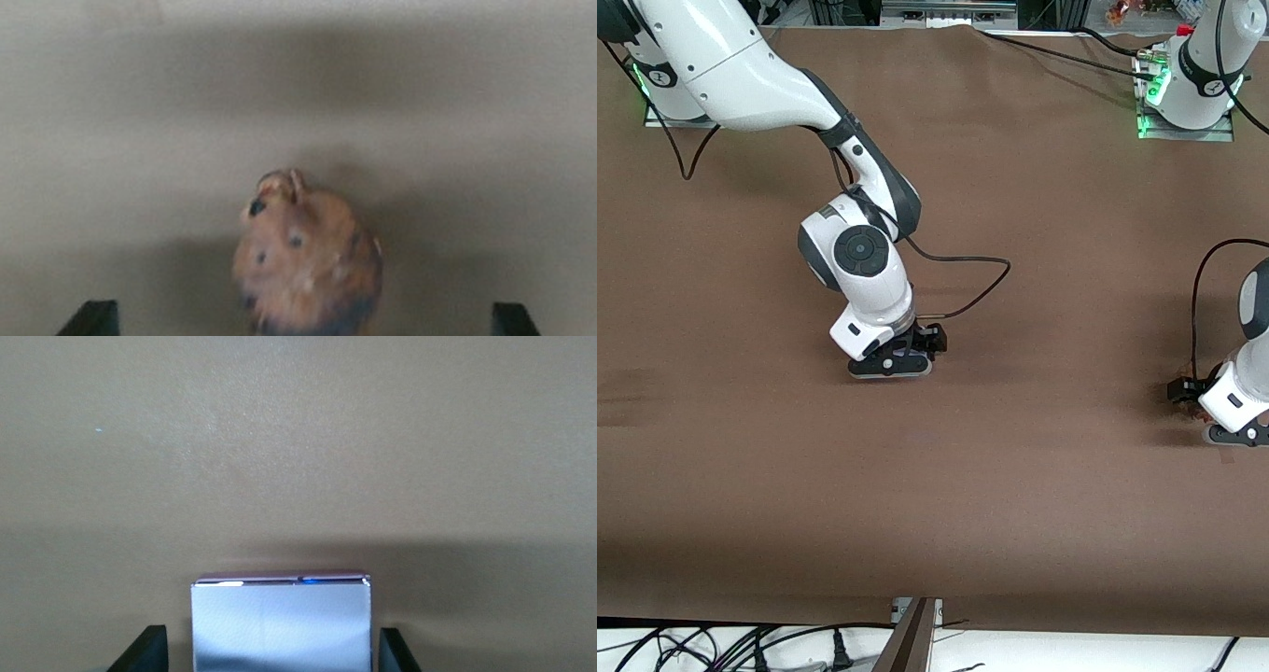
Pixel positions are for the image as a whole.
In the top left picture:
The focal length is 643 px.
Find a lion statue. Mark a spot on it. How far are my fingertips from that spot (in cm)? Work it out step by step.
Where the fingertips would meet: at (307, 319), depth ~ 16.4 cm
Lion statue: at (306, 295), depth ~ 13.2 cm
Ahead = object depth - fingertip depth = 13.2 - 16.4 = -3.2 cm
Right of the fingertips ~ 0.2 cm
Down from the fingertips ~ -1.7 cm
Distance = sqrt(ahead**2 + right**2 + down**2) = sqrt((-3.2)**2 + 0.2**2 + (-1.7)**2) = 3.6 cm
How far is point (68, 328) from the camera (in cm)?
13.4
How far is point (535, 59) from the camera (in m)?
0.20
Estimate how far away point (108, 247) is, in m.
0.20
